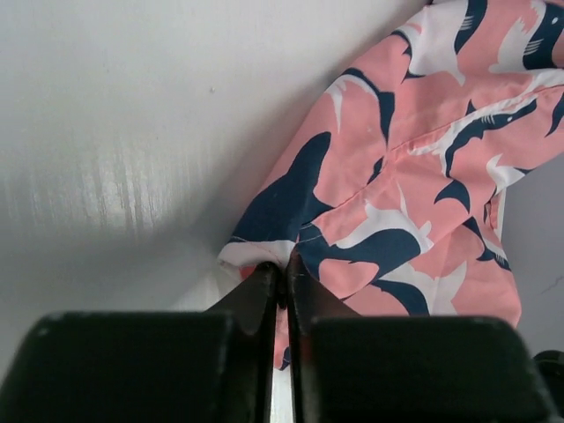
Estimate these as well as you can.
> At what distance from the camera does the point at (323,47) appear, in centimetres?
18.3 cm
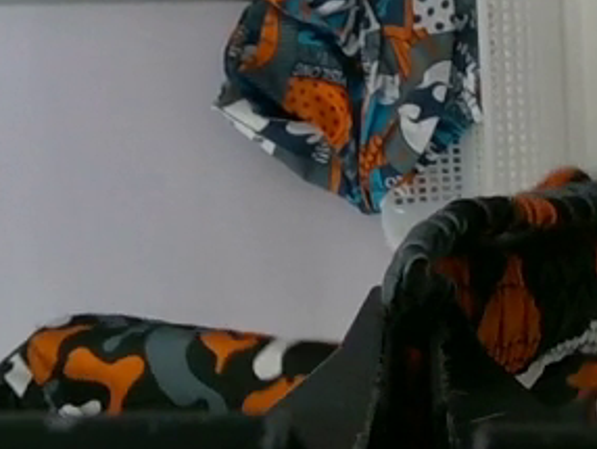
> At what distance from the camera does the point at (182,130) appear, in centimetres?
92.5 cm
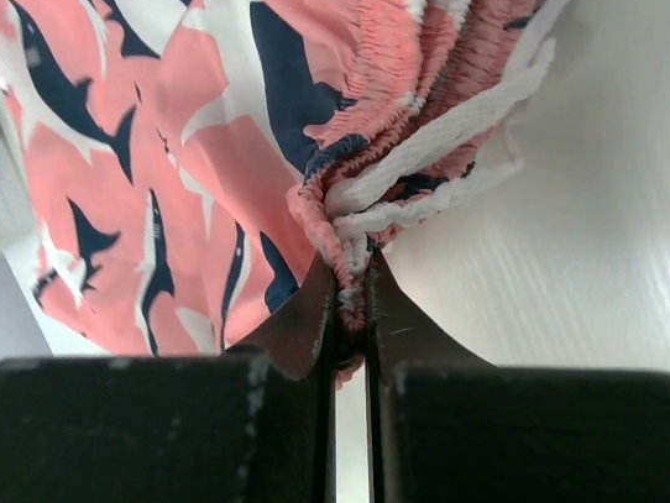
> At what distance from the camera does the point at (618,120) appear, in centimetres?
16.6 cm
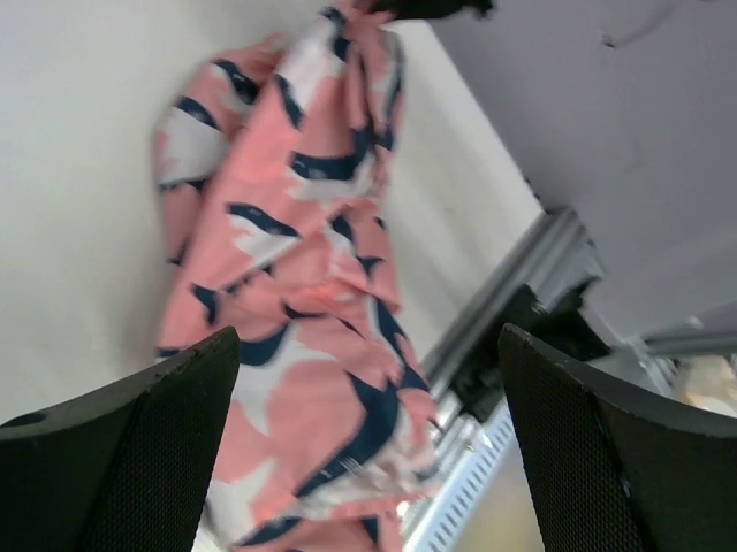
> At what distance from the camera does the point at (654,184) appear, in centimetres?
64.2 cm
